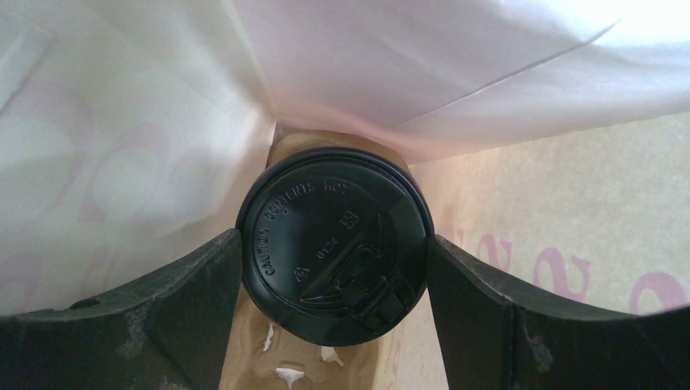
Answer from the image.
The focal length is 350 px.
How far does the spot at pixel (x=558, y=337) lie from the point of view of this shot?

0.059 m

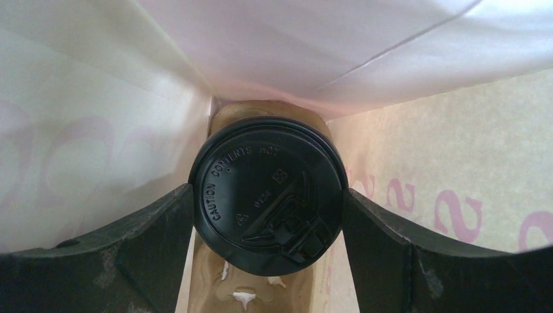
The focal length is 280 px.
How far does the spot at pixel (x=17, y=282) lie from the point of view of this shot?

0.048 m

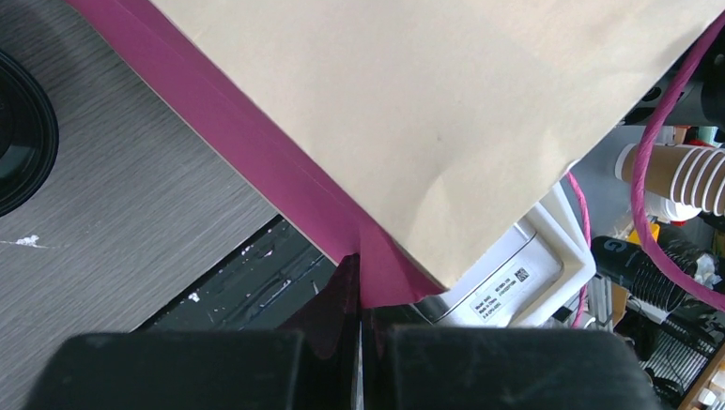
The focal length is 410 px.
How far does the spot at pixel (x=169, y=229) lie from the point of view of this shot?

0.305 m

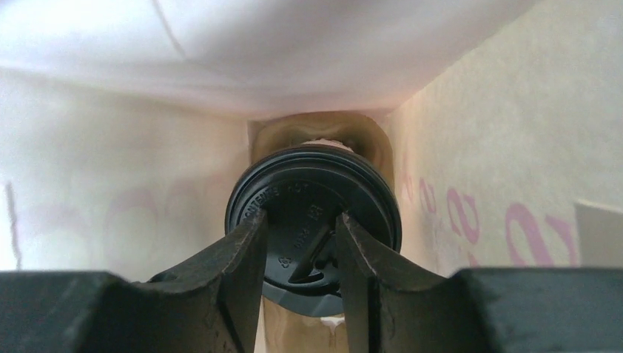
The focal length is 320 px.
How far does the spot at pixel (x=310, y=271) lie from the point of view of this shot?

0.155 m

